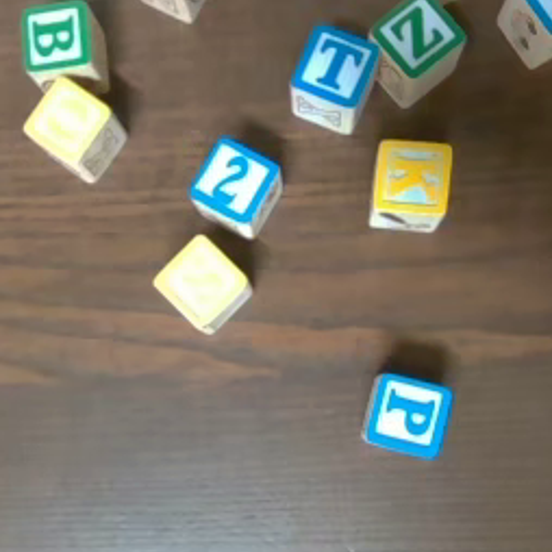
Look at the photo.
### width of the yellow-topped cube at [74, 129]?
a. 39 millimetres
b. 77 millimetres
a

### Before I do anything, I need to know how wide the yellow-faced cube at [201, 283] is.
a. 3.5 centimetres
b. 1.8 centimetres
a

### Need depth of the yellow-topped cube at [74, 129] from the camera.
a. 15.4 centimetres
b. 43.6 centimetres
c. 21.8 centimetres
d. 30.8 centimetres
d

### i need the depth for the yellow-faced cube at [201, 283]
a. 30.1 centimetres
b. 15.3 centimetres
a

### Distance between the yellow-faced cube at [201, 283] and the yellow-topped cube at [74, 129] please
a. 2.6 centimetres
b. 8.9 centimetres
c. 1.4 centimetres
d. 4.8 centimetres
b

